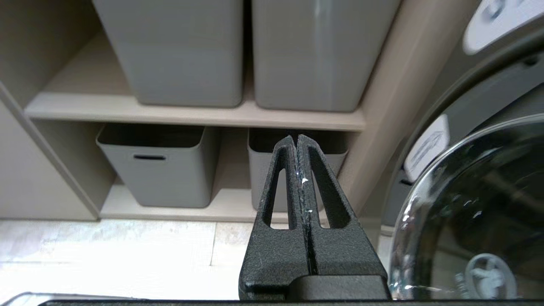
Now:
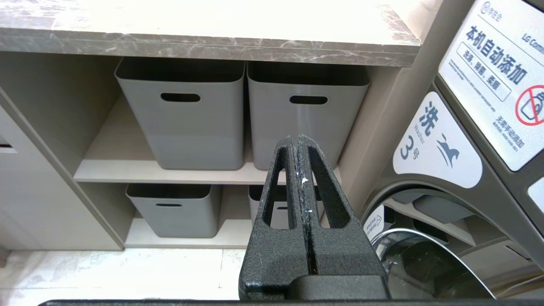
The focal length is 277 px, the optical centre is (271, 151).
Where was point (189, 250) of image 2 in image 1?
[177, 223]
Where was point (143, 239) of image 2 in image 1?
[122, 208]
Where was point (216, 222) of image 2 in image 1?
[210, 185]
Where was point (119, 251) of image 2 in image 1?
[93, 222]
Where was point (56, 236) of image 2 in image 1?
[14, 199]
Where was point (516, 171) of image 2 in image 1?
out of view
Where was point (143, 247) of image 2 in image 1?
[122, 218]
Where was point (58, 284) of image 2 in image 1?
[17, 258]
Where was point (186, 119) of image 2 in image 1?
[167, 18]
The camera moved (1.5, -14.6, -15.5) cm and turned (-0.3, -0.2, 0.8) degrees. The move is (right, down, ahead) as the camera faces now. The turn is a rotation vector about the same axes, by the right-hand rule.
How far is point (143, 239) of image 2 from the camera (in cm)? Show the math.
Same point in image 1: (122, 208)
Lens distortion: small
Without the rotation = (122, 208) rotated by (0.3, 0.2, -0.8) degrees = (124, 208)
Parallax in y = 208 - 239 = -31 px
Pixels from centre = 208 - 151 = 57 px
Depth = (focal length * move down - pixels from centre * move ahead) / parallax = (277 * (-14.6) - 57 * (-15.5)) / (-31) = (-4044.2 - (-883.5)) / (-31) = -3160.7 / (-31) = 102.0 cm
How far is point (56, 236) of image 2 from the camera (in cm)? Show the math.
Same point in image 1: (14, 199)
Lens distortion: small
Without the rotation = (14, 199) rotated by (0.3, 0.2, -0.8) degrees = (17, 201)
Parallax in x = 17 - 56 = -39 px
Pixels from centre = 17 - 271 = -254 px
Depth = (focal length * move right - pixels from centre * move ahead) / parallax = (277 * 1.5 - (-254) * (-15.5)) / (-39) = (415.5 - 3937) / (-39) = -3521.5 / (-39) = 90.3 cm
